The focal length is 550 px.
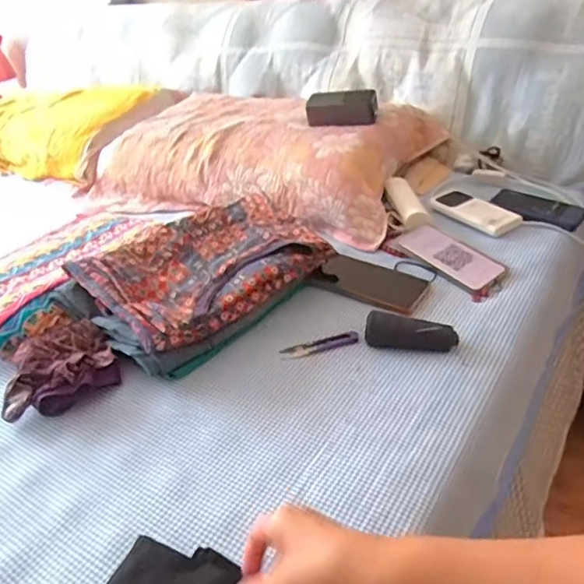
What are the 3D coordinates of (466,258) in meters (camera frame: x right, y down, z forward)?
(0.257, -0.049, 0.812)

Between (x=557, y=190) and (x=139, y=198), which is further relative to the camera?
(x=139, y=198)

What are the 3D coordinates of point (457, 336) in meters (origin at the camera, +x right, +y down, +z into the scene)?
(0.198, 0.053, 0.656)

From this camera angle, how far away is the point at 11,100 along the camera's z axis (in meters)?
1.47

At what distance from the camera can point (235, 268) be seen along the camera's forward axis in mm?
732

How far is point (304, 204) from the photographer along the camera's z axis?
3.052 feet

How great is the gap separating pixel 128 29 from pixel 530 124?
3.844ft

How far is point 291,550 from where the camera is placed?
1.306 ft

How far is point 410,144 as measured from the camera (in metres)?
1.08

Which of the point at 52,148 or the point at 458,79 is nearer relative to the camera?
the point at 458,79

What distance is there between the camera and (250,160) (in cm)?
100.6

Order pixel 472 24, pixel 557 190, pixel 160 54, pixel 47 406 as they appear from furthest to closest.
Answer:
pixel 160 54
pixel 472 24
pixel 557 190
pixel 47 406

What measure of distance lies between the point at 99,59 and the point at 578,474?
1.64 metres

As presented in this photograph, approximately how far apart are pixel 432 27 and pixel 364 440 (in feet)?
2.97

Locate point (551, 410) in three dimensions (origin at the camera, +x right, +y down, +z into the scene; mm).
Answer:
(388, 177, 820)

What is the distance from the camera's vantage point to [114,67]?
159.3cm

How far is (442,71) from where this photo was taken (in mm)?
1097

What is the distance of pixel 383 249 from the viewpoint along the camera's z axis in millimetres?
875

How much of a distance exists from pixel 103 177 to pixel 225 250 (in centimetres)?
54.5

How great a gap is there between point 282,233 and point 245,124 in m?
0.41

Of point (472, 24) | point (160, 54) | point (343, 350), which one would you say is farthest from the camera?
point (160, 54)

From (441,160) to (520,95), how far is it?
18.2 centimetres
